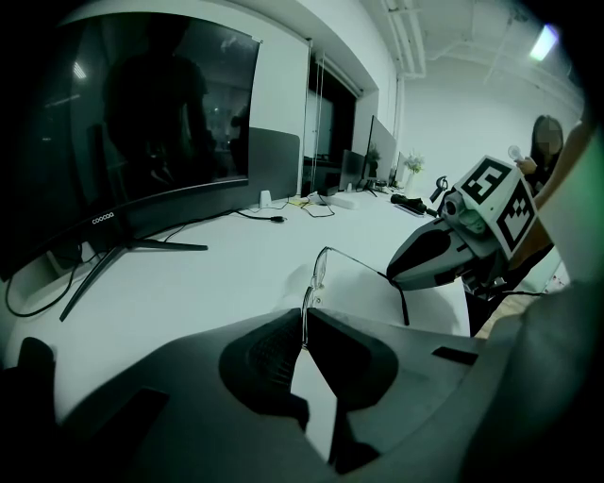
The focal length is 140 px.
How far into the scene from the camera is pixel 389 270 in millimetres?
183

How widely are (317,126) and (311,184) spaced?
0.614m

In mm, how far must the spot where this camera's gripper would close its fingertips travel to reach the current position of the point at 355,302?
105

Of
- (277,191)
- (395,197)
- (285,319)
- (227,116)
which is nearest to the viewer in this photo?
(285,319)

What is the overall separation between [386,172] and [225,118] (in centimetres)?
127.8

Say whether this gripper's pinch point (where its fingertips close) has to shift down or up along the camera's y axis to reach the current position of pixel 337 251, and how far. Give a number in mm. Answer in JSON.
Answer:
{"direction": "up", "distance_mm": 33}

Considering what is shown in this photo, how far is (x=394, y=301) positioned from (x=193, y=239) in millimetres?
416

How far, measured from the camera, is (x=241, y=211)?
0.439 metres

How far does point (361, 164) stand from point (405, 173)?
1.463m

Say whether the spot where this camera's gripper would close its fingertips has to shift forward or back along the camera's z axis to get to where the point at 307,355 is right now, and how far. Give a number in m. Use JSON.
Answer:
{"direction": "forward", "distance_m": 0.020}

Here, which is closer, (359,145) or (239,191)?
(239,191)

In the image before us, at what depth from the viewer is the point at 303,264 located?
250 millimetres

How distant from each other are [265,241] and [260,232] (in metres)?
0.046

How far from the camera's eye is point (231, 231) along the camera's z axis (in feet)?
1.075

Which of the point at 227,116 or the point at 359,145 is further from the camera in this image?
the point at 359,145

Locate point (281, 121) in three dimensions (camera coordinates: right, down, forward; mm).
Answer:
(-120, -636, 617)

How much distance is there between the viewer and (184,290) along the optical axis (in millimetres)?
170

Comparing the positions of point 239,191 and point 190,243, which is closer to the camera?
point 190,243

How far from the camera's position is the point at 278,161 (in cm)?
46.1

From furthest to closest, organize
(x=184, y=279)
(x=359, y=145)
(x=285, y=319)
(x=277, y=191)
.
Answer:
(x=359, y=145), (x=277, y=191), (x=184, y=279), (x=285, y=319)

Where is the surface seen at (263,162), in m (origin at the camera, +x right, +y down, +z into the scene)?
(-0.132, -0.256, 0.420)

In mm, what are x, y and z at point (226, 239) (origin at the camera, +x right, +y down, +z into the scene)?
(-176, -5, 298)

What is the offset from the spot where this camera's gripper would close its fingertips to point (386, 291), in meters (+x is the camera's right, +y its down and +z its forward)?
(0.122, 0.027, 0.092)

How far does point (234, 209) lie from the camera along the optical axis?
0.426 m

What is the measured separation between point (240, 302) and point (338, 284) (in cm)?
14.6

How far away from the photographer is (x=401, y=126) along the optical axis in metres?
1.858

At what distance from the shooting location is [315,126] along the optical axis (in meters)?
1.161
